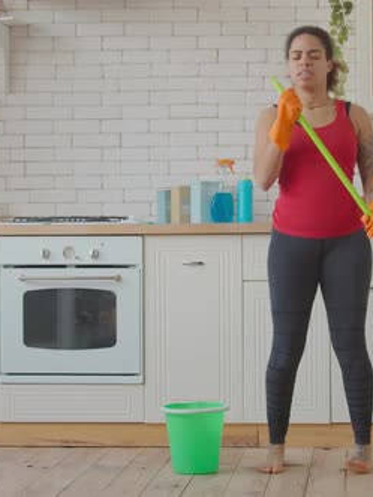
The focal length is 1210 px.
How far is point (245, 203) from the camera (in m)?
4.85
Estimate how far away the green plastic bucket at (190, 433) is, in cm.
389.6
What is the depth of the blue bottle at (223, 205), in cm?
477.0
